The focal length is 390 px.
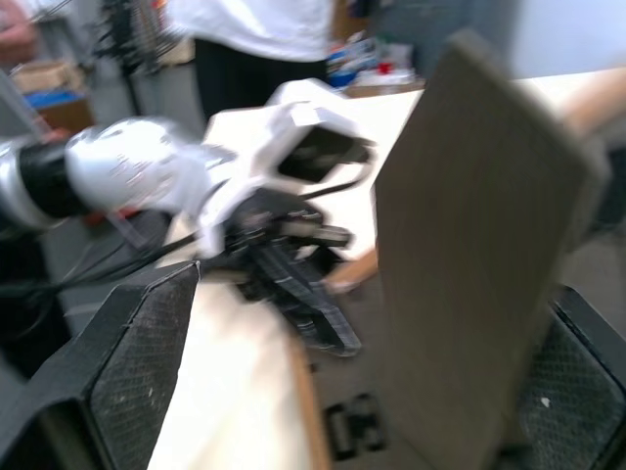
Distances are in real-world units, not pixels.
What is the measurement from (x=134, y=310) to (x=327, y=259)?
164 mm

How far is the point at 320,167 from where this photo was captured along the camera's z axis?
0.222 meters

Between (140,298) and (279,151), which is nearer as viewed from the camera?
(140,298)

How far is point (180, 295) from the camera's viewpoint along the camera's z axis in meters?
0.088

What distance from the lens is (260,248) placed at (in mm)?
186

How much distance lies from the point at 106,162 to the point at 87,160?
0.013 metres

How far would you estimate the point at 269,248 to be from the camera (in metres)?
0.186

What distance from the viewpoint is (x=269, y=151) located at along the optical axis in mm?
195

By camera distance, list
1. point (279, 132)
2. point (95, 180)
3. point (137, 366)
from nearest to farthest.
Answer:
point (137, 366)
point (279, 132)
point (95, 180)

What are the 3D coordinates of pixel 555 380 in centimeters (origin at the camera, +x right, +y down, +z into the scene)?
(4.5, 2.7, 7.0)

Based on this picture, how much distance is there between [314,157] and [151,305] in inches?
6.00

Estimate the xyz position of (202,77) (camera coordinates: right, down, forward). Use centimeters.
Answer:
(-23.8, -35.5, 87.1)

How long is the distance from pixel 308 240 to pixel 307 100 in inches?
2.88

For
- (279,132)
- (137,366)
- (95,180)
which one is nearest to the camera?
(137,366)

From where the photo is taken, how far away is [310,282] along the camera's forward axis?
162 millimetres

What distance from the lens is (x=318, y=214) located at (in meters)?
0.211

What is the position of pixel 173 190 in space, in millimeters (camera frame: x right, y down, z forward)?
(-94, -31, 271)

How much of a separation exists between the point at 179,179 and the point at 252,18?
2.270 feet

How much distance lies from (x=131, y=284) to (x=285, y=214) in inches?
4.77

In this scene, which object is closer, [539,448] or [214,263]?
[539,448]

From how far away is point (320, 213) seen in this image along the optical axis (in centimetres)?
21.3

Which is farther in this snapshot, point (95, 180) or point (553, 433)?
point (95, 180)

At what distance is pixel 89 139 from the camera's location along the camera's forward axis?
0.263m
